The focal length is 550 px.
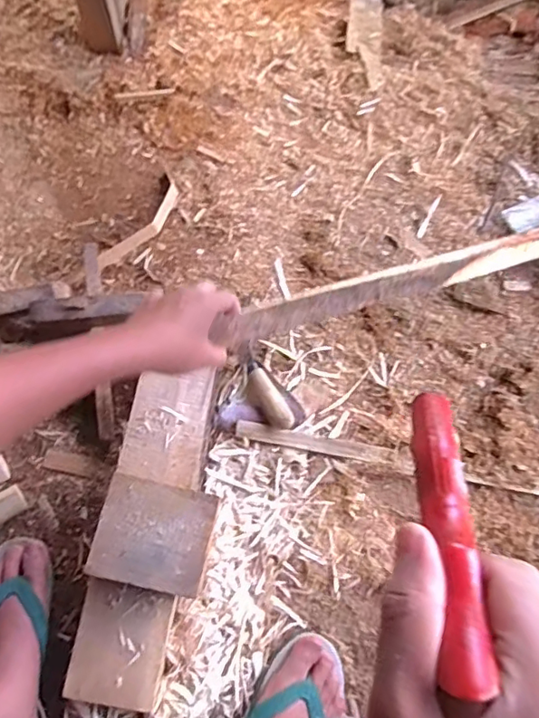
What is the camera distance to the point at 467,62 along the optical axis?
93.7 centimetres

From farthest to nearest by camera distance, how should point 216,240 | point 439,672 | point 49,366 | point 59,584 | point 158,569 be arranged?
point 216,240, point 59,584, point 158,569, point 49,366, point 439,672

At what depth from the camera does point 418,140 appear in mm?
857

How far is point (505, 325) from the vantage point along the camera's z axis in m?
0.757

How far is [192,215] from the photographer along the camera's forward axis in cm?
80.1

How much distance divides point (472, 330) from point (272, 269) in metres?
0.289

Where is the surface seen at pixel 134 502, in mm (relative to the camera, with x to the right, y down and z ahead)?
(-141, 151, 561)

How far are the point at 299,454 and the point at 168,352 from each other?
10.58 inches

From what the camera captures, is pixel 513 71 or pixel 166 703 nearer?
pixel 166 703

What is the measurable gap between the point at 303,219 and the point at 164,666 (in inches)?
24.07

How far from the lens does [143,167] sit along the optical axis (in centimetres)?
83.8

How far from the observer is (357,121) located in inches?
33.89

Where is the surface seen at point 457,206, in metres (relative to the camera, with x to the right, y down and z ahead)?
(0.280, -0.227, 0.831)

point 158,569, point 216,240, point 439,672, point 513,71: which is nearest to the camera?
point 439,672

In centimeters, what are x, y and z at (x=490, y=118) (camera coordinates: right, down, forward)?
(34.3, -37.3, 87.1)

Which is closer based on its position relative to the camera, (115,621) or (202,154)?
(115,621)

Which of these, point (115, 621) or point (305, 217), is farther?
point (305, 217)

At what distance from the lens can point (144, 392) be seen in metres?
0.653

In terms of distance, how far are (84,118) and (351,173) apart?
0.420 meters

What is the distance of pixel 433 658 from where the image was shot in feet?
0.587

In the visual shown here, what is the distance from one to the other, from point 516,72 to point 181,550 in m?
0.929

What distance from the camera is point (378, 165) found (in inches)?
33.14

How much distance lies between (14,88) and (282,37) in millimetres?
430
